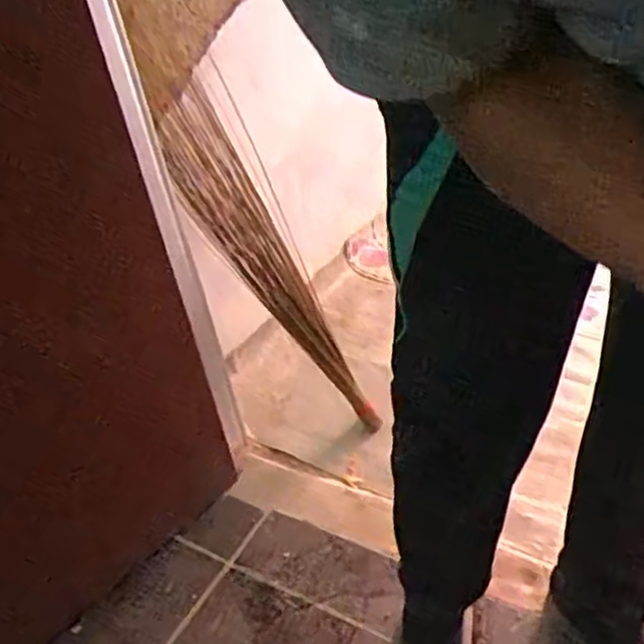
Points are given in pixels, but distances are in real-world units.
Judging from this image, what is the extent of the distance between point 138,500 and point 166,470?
0.067m

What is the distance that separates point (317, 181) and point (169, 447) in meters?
0.941

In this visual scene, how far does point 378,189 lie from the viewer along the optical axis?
2031mm

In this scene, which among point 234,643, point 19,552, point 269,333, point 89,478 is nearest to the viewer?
point 19,552

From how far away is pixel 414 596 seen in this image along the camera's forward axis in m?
0.960

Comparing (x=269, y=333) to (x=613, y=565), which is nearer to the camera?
(x=613, y=565)

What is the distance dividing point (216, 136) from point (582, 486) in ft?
2.760

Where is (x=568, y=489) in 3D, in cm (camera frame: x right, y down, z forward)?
(41.4, 28.1, 116.4)

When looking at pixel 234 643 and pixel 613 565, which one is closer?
pixel 613 565

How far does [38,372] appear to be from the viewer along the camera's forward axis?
2.467ft

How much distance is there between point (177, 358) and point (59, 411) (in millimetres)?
323

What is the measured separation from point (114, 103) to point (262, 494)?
0.744 meters

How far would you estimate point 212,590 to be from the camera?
1.141 meters

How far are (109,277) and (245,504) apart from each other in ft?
2.007

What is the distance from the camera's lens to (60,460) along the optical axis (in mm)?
850

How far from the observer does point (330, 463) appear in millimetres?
1354

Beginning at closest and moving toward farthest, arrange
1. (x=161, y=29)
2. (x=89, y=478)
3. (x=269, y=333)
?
(x=89, y=478) < (x=161, y=29) < (x=269, y=333)

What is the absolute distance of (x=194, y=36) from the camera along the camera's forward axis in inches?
49.62

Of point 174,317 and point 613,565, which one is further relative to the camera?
point 174,317

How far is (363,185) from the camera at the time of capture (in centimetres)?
198.8

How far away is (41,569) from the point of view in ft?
2.963

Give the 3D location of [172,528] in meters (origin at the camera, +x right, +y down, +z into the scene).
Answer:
(-0.258, 0.355, 1.198)

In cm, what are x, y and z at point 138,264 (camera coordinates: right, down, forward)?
(-25.9, -8.2, 98.5)
